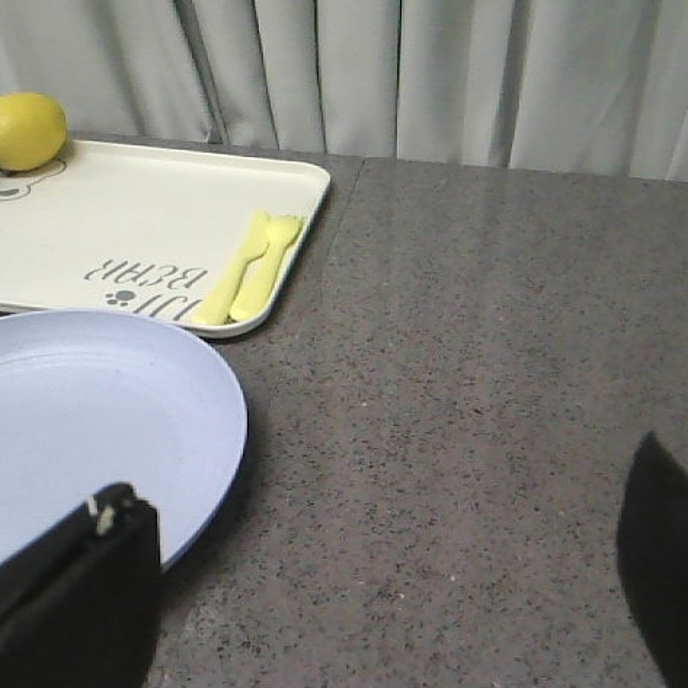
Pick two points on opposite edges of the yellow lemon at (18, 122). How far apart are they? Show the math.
Physical size ≈ 6.6 cm
Edge pixels: (13, 93), (26, 169)
Size in pixels = √((26 - 13)² + (169 - 93)²) = 77 px
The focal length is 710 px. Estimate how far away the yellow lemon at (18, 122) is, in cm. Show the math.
Depth = focal length · physical size / size in pixels = 710 · 6.6 / 77 = 60.9 cm
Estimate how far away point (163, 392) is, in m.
0.419
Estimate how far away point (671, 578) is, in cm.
9.8
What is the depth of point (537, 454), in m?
0.397
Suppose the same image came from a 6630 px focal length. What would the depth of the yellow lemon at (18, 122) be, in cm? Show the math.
Depth = focal length · physical size / size in pixels = 6630 · 6.6 / 77 = 568.3 cm
